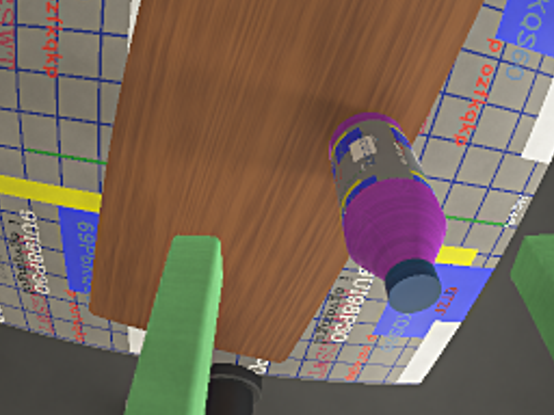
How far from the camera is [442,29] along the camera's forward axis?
314mm

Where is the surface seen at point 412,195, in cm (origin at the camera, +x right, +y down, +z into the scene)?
(7.9, -0.6, 26.0)

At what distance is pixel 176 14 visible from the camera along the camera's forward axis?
0.310 m

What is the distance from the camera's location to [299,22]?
314 millimetres

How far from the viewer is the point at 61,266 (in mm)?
460

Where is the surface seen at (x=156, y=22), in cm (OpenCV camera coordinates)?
(-8.9, -13.6, 31.4)

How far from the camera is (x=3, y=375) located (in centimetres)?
216.8

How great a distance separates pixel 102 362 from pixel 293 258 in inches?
74.61

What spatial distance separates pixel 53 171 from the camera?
390 millimetres

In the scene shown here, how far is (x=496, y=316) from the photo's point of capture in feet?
5.911

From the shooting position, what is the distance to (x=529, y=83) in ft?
1.104

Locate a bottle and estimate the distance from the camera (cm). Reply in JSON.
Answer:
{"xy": [388, 210], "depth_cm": 25.8}
